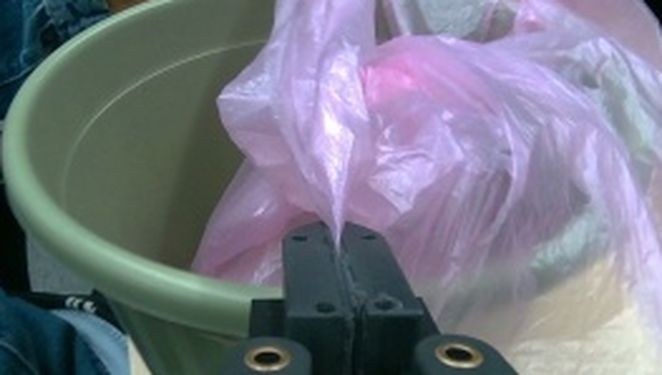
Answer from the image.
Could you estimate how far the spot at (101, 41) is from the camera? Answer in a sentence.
The spot at (101, 41) is at a depth of 9.2 inches.
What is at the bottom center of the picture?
It is a black robotic gripper.
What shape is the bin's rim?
The rim is round.
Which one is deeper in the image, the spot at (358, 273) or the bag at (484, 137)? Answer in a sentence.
Of the bag at (484, 137) and the spot at (358, 273), the more distant from the viewpoint is the bag at (484, 137).
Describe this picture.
A black gripper is pinching a thin, crinkled pink plastic bag over a green bin.
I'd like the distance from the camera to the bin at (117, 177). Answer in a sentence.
Measured from the camera, the bin at (117, 177) is 9.6 inches away.
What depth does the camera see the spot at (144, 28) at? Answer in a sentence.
Looking through the camera, the spot at (144, 28) is about 10.0 inches away.
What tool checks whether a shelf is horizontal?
A spirit level
